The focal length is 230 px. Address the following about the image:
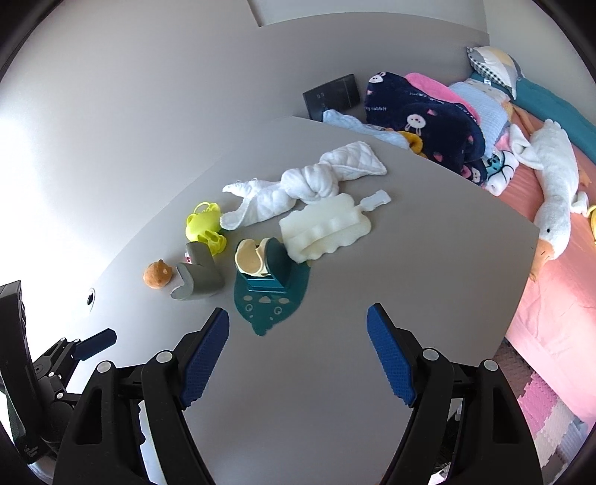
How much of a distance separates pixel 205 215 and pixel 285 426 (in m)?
0.25

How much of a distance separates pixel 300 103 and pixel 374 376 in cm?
50.9

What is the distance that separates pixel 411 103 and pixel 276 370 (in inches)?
21.27

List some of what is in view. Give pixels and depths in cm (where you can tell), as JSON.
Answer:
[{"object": "lime frog case", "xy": [205, 226], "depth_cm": 26.2}, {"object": "white goose plush", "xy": [555, 187]}, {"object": "knotted white cloth", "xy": [306, 187], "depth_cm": 23.4}, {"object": "cream holder", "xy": [249, 259], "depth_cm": 19.5}, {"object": "grey table", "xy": [428, 261], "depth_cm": 19.1}, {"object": "pink bed", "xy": [559, 299]}]

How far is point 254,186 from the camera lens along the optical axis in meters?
0.25

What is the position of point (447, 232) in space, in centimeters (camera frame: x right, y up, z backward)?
(15.4, 1.9, -19.9)

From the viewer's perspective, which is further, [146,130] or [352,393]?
[146,130]

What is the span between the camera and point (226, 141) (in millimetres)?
390

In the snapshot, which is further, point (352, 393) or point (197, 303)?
point (197, 303)

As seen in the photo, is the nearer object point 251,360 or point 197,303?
point 251,360

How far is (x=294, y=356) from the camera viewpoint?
18.1 cm

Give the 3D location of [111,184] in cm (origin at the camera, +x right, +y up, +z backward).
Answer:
(-32.1, 11.4, -28.5)

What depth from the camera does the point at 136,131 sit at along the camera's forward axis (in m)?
0.27

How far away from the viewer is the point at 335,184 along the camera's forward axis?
245mm

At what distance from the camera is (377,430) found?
128 mm

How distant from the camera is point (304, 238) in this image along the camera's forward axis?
0.20 meters

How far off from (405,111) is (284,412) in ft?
1.81

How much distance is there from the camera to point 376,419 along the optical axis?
0.437ft
